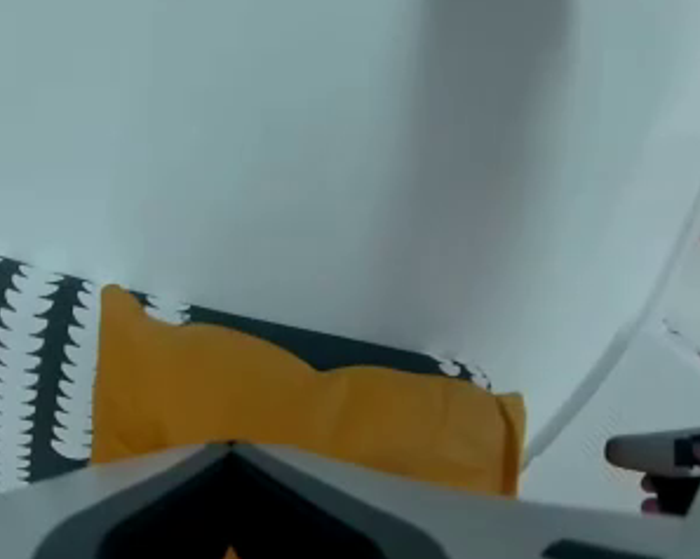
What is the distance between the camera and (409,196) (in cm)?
36.2

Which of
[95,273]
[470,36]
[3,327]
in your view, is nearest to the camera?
[3,327]

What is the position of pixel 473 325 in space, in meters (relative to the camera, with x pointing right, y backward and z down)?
(0.169, -0.499, 0.061)

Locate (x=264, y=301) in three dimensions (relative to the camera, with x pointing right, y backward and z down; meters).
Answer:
(-0.083, -0.344, 0.023)

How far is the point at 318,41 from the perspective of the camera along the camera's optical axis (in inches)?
10.15

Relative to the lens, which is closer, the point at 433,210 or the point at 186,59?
the point at 186,59

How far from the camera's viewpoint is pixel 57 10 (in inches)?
6.21

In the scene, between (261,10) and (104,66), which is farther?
(261,10)

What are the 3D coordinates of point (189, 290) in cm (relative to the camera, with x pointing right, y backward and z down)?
(-14.7, -30.3, 1.0)

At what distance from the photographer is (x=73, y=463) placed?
23.6cm

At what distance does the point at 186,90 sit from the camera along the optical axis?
0.231 m

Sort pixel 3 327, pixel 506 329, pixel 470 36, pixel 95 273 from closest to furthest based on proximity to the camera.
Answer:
pixel 3 327 < pixel 95 273 < pixel 470 36 < pixel 506 329

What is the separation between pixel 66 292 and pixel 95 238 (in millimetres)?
54

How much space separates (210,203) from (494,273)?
362 millimetres

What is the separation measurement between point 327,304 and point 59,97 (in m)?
0.315

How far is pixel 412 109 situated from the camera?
0.321m

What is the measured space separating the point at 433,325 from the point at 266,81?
340mm

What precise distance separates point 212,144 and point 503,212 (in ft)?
1.104

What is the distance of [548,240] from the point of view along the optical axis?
49.0cm

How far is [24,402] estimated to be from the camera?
0.671 feet

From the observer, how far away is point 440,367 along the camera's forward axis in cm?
47.2

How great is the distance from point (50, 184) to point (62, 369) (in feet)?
0.526

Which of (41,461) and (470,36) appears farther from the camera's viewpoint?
(470,36)
